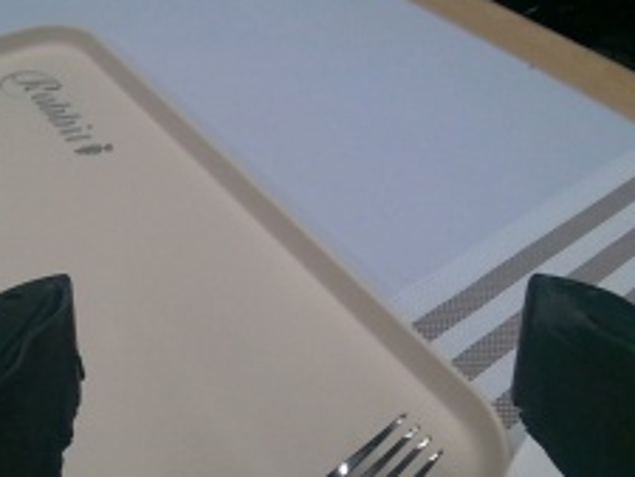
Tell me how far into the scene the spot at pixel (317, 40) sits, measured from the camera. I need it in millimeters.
437 millimeters.
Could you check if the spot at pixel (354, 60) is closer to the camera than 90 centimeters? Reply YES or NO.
YES.
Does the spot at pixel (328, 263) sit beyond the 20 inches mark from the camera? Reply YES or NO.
NO.
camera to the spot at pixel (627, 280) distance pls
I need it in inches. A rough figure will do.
12 inches.
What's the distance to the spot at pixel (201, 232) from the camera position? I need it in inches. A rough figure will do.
11 inches.
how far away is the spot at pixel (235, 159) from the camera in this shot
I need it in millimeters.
334 millimeters.
